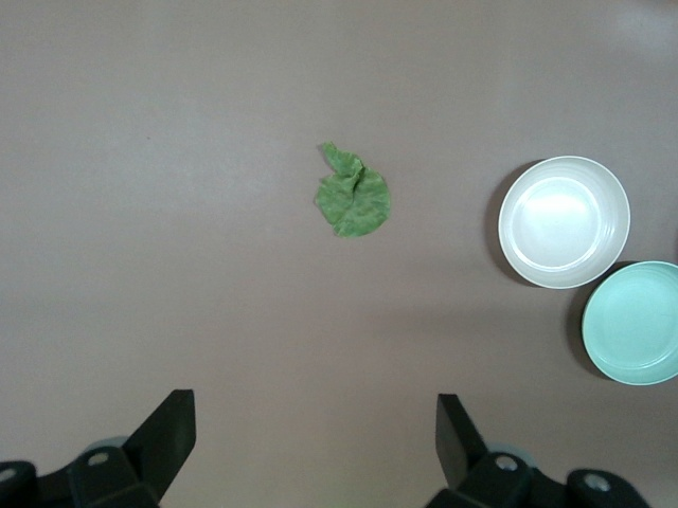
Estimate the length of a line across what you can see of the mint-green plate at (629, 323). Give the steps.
Actual size ≈ 19.0 cm
Edges: (630, 266), (630, 383)
Size in pixels = 383 - 266 = 117 px
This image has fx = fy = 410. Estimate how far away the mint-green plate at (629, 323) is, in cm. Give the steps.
Depth = focal length · actual size / size in pixels = 410 · 19.0 / 117 = 66.6 cm
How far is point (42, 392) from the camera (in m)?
0.66
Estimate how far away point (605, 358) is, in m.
0.65
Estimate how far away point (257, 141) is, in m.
0.61
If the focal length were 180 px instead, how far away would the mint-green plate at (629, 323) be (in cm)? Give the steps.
Depth = focal length · actual size / size in pixels = 180 · 19.0 / 117 = 29.2 cm
